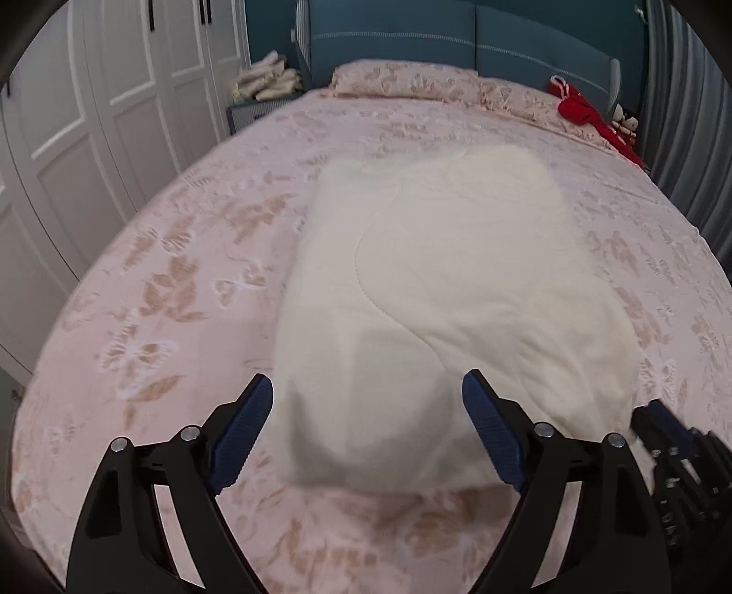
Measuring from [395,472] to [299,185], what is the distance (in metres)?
0.430

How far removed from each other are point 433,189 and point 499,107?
112.7 cm

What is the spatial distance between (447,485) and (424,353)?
68mm

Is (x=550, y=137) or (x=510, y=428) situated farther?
(x=550, y=137)

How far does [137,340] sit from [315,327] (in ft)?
0.807

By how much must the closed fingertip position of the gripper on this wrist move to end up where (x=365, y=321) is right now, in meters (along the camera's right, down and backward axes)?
(0.000, -0.022, -0.006)

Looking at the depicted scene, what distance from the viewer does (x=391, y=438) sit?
4.36 inches

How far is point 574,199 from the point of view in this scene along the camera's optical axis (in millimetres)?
432

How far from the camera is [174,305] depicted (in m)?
0.266

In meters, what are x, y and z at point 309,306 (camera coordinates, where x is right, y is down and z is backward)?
(-0.030, 0.005, -0.149)

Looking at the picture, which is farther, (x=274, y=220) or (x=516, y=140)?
(x=516, y=140)

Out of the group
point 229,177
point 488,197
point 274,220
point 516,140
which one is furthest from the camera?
point 516,140

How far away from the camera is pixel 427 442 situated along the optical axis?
0.109 meters

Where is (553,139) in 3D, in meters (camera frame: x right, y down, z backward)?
(0.712, -0.600, -0.768)

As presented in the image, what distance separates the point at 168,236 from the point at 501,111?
4.006ft

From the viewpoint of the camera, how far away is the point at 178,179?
0.490 meters

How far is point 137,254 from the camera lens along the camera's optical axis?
32.2cm

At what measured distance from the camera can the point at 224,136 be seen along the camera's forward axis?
1.331 metres

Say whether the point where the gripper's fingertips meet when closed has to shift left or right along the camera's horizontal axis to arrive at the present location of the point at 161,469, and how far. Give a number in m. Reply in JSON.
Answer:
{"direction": "left", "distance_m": 0.056}

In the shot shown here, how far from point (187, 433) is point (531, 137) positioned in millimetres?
1065

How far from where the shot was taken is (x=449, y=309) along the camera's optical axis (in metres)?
0.131

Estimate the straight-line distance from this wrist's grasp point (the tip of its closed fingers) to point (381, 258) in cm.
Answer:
6.0

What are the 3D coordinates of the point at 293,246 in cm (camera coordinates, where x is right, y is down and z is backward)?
(-8.7, -6.0, -32.6)

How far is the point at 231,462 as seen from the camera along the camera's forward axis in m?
0.066

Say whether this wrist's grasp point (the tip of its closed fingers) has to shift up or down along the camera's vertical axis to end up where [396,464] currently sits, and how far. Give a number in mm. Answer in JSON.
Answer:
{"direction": "down", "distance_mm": 40}

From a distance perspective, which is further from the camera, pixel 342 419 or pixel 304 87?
pixel 304 87

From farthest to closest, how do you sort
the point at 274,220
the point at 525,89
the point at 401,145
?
the point at 525,89 > the point at 401,145 > the point at 274,220
